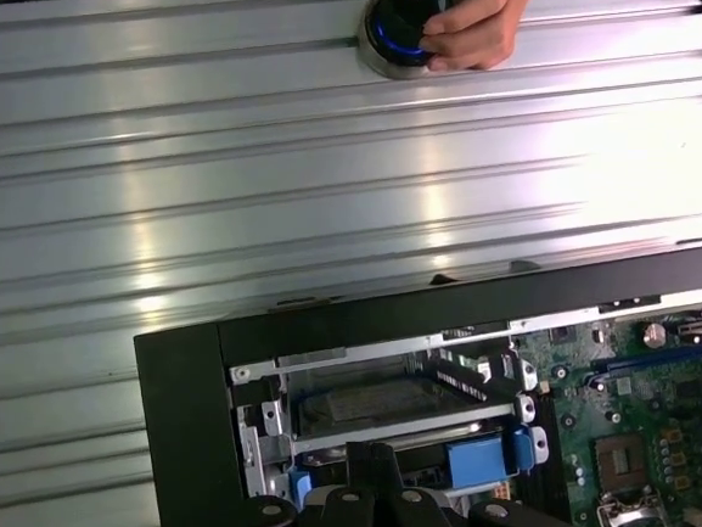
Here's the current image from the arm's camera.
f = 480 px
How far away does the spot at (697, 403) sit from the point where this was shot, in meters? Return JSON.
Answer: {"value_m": 0.405}
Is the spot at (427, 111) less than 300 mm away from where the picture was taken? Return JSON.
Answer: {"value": false}
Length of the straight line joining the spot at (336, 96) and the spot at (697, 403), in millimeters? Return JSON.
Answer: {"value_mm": 396}
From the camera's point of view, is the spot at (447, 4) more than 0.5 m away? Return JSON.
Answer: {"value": false}
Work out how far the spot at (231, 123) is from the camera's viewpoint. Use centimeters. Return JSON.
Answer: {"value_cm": 39.0}
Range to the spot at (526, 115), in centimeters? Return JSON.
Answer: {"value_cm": 41.8}
